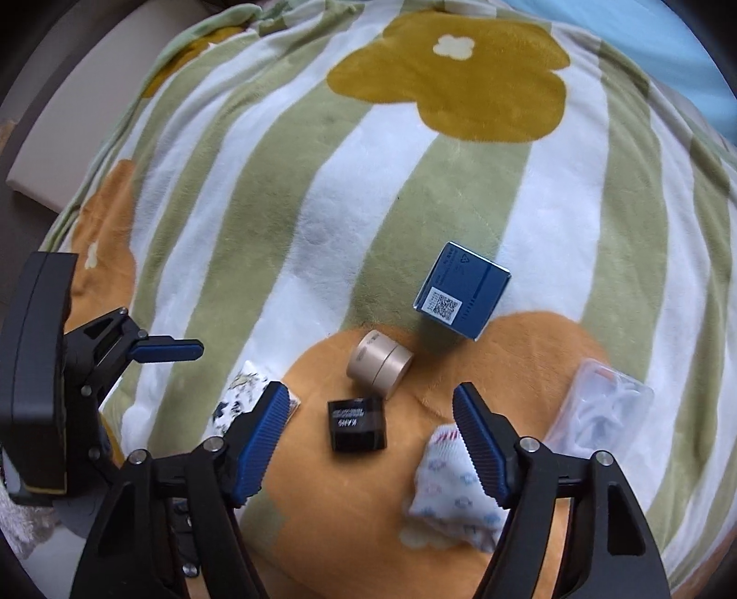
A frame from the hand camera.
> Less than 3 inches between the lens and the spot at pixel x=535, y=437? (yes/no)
no
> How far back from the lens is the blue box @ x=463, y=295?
12.6 centimeters
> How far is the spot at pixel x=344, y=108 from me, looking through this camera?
20.0 centimeters
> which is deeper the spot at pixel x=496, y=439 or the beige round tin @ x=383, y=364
the beige round tin @ x=383, y=364
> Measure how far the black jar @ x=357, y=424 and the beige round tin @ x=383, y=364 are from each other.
3.7 centimeters
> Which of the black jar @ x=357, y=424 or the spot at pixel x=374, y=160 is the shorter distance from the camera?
the black jar @ x=357, y=424
